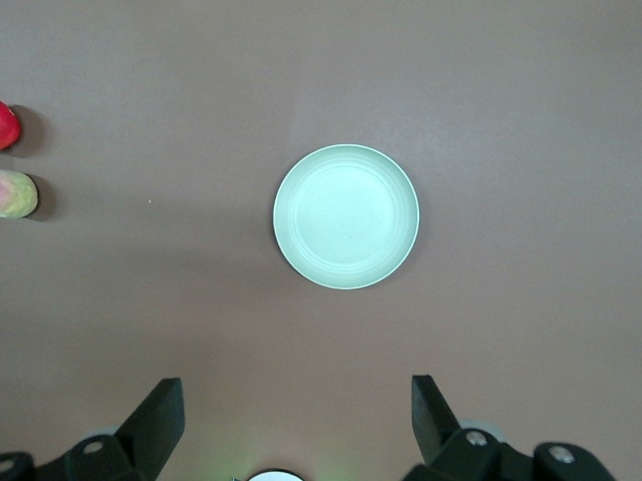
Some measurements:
Q1. Would you mind estimating how wide the pale green plate is?
A1. Something like 0.226m.

Q2. How far is the pale green plate from me, looking through this camera?
A2. Approximately 0.613m.

